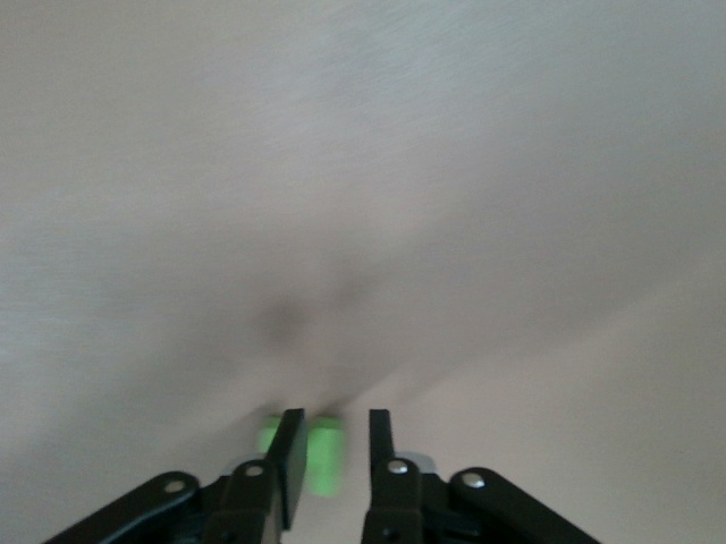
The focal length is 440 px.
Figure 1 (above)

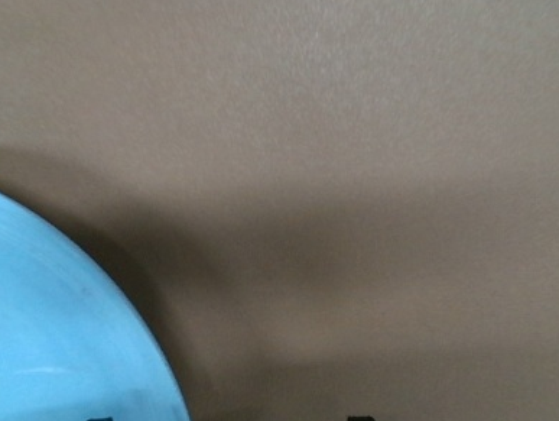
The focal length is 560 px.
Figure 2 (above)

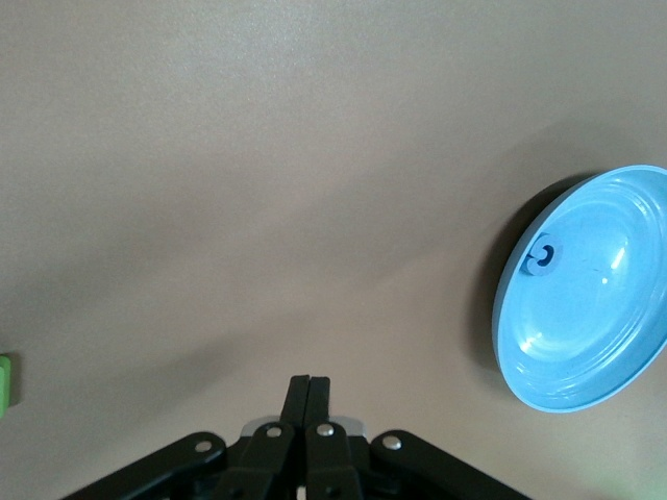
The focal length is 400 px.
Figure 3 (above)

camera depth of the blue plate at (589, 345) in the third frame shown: 0.34 metres
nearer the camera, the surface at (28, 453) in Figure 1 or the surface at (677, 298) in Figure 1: the surface at (28, 453) in Figure 1
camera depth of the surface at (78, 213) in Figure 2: 0.17 metres
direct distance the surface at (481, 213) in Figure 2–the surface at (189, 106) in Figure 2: 0.09 metres
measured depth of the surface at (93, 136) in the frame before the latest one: 0.17 metres
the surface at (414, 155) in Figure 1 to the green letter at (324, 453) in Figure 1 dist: 0.12 metres
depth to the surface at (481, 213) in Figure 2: 0.16 metres
